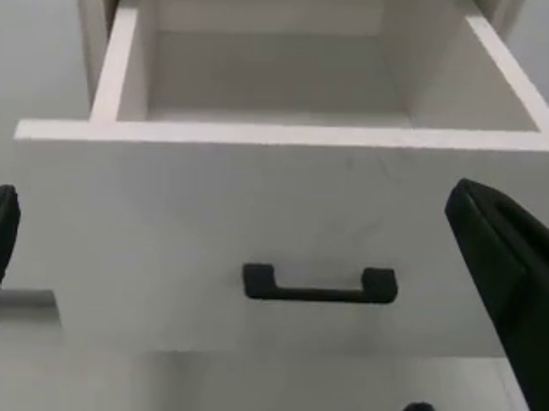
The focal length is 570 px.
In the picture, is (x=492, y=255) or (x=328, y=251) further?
(x=328, y=251)

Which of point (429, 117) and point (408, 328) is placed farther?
point (429, 117)

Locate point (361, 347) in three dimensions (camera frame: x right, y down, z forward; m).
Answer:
(0.065, 0.108, 0.442)

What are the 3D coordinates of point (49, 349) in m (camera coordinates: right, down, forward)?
(-0.315, 0.202, 0.763)

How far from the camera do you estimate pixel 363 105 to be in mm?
643

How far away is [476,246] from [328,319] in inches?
11.83

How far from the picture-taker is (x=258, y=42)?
2.322 feet

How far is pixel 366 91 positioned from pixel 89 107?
0.999 ft

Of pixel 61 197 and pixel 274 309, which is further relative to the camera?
pixel 274 309

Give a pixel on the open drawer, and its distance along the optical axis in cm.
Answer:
(338, 202), 33.2 cm

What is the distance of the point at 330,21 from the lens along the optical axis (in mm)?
723

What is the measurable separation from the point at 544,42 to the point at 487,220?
1.611 feet

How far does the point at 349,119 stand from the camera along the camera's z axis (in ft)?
2.047

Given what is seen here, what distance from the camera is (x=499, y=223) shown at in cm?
11.6

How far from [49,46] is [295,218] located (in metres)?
0.296

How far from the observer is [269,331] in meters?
0.419

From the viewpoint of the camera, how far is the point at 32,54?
0.492 meters

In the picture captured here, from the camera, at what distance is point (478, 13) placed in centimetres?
53.1
